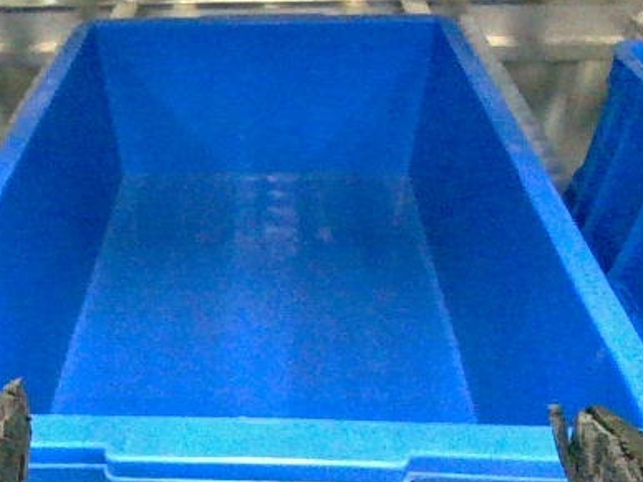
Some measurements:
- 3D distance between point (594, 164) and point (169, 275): 401 mm.
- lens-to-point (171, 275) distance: 604 mm.
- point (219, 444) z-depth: 258 mm.
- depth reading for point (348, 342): 548 mm.
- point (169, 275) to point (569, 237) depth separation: 221 mm.
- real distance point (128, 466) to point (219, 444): 38 mm.
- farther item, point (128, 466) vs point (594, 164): Point (594, 164).
